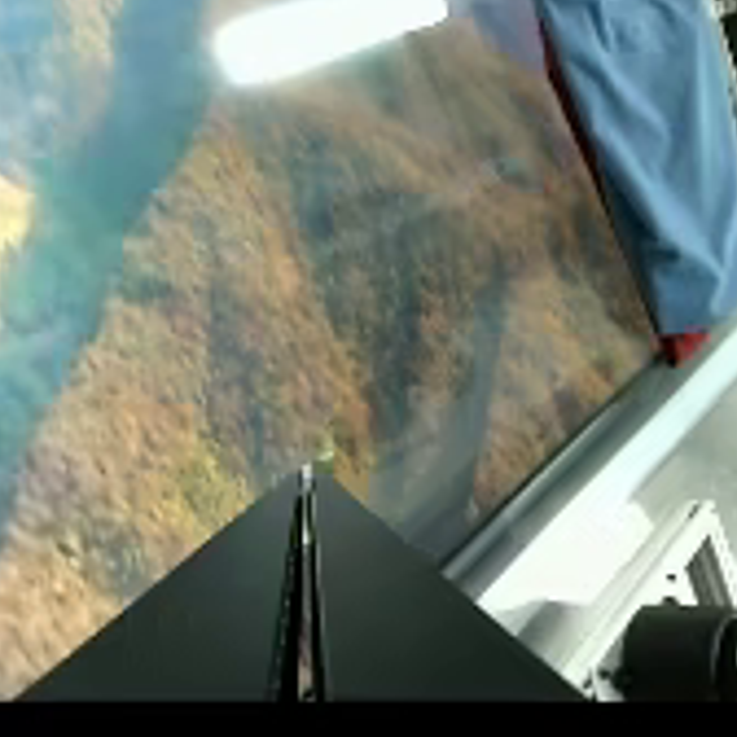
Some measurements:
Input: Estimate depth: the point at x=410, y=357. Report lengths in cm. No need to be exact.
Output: 66 centimetres
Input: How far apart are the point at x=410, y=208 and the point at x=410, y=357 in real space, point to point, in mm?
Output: 96 millimetres
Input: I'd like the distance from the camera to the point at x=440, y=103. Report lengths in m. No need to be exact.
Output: 0.71 metres
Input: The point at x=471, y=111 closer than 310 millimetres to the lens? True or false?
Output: false
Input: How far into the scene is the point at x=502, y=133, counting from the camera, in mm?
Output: 763 millimetres
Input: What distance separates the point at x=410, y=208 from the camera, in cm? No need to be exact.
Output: 68 centimetres
